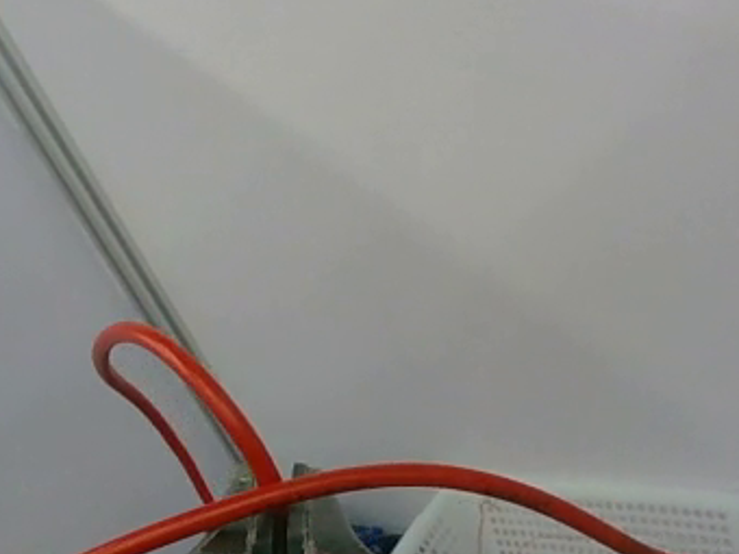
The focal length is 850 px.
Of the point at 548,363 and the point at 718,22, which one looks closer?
the point at 718,22

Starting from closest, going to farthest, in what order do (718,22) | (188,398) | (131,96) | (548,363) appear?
1. (718,22)
2. (548,363)
3. (131,96)
4. (188,398)

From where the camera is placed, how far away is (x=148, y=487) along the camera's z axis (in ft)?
3.190

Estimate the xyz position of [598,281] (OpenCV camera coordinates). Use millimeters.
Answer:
(186, 5, 715)

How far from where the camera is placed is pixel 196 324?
1009 mm

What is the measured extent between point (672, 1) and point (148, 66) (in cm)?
47.0

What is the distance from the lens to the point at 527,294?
75.6 centimetres

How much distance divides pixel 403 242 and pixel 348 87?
0.483 ft

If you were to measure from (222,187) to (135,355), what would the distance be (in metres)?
0.256

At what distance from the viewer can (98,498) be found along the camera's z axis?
0.916 metres

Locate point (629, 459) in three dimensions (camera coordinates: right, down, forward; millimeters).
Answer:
(241, 171, 801)

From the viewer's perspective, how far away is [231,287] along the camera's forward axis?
93.9 cm

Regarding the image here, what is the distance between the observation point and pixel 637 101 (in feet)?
2.041

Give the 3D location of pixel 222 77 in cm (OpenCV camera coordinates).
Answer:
(-13.4, -18.0, 78.4)

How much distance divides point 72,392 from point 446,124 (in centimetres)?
50.5

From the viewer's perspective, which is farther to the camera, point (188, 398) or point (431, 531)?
point (188, 398)

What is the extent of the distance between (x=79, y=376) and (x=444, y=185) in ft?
1.532

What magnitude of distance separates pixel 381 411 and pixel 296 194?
26.8 cm

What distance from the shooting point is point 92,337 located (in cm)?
94.1

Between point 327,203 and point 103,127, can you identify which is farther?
point 103,127

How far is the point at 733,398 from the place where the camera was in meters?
0.713

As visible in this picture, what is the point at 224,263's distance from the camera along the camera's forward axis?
0.924 meters

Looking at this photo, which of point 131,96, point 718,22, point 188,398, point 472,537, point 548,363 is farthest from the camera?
point 188,398
